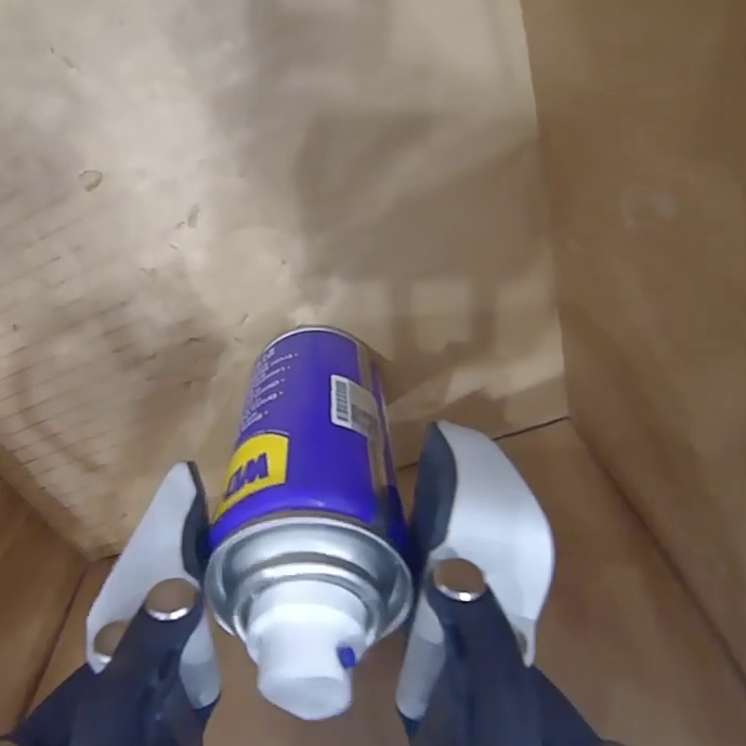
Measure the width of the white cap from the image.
0.7 inches
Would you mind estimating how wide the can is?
1.5 inches
